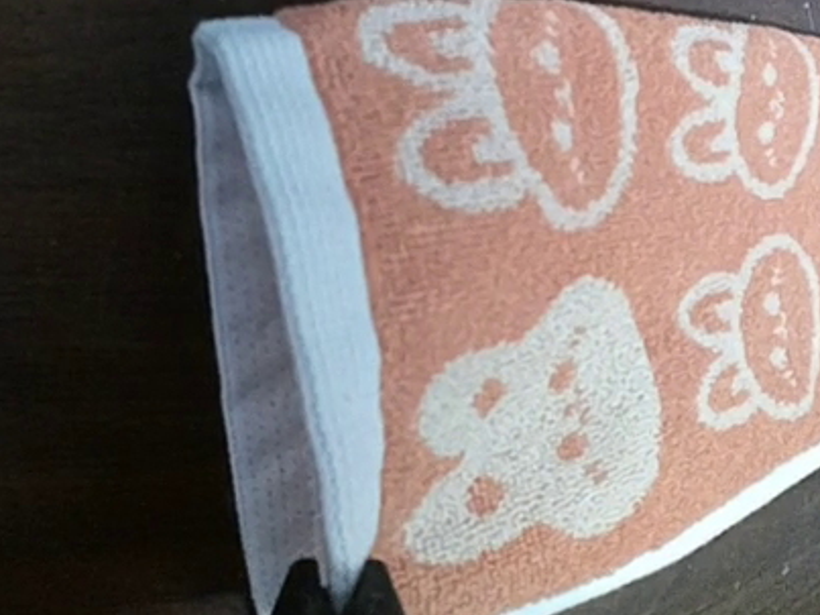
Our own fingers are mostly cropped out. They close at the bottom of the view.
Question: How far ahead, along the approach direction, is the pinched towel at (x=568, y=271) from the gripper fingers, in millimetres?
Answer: about 53 millimetres

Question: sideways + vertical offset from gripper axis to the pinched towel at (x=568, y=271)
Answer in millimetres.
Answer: right 46 millimetres and up 26 millimetres

